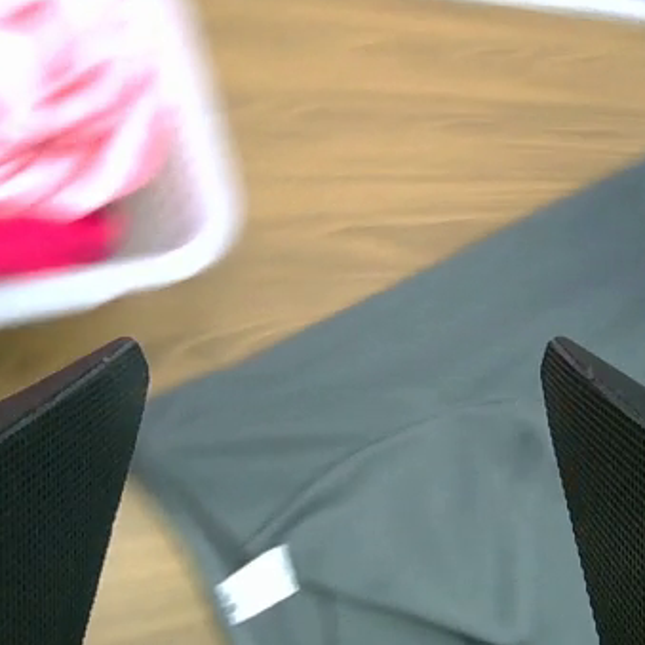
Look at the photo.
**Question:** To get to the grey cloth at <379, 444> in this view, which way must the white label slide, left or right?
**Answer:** Right.

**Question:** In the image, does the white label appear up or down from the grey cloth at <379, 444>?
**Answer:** Down.

